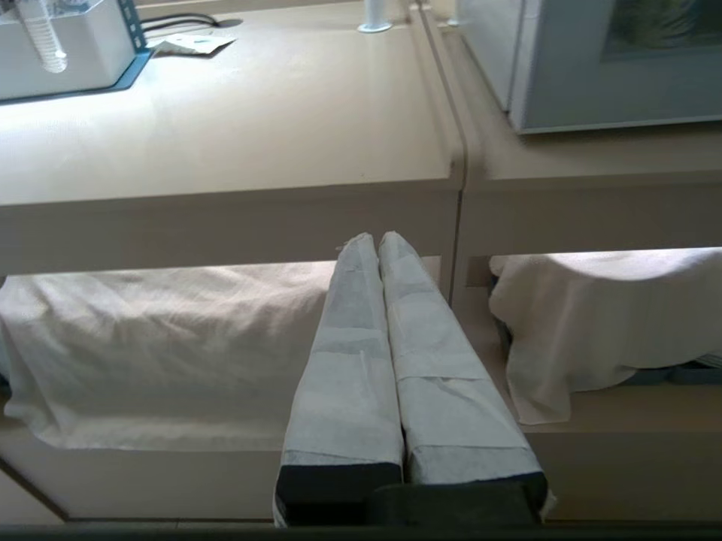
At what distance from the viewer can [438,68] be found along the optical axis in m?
0.632

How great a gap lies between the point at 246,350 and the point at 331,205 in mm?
400

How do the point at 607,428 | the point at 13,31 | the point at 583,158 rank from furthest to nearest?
1. the point at 607,428
2. the point at 13,31
3. the point at 583,158

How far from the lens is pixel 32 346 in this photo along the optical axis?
2.724 feet

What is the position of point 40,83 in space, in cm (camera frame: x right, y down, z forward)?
(-48.0, -27.9, 70.9)

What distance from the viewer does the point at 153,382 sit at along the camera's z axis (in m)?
0.847

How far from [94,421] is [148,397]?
0.115 m

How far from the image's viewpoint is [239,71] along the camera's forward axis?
745mm

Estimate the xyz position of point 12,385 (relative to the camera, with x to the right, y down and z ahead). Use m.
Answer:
(-0.638, 0.210, 0.857)

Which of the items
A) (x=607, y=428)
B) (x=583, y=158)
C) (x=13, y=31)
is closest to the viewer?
(x=583, y=158)

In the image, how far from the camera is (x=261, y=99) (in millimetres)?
657

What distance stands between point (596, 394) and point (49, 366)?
96.5 cm

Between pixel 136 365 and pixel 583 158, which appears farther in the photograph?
pixel 136 365

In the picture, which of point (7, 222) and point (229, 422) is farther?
point (229, 422)

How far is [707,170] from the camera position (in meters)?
0.473

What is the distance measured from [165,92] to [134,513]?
0.922m

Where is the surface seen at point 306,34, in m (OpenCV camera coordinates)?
(-0.097, -0.414, 0.859)

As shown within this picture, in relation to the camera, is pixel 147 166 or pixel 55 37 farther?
pixel 55 37

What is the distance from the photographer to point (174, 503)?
1034mm

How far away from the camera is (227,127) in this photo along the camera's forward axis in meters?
0.599

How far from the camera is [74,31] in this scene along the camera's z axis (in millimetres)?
670

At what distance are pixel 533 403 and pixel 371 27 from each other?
0.699 metres

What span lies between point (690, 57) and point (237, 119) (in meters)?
0.480
